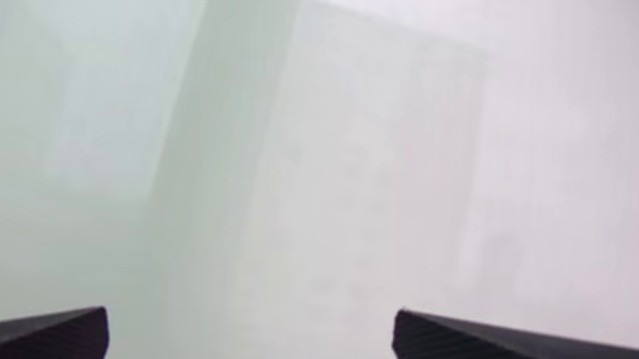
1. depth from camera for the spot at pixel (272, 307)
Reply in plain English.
The camera is 0.597 m from the spot at pixel (272, 307).
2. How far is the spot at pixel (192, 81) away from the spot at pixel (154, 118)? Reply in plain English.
Looks like 0.069 m.
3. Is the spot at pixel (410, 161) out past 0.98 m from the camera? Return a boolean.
false
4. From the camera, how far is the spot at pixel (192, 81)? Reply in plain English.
That's 0.613 m.
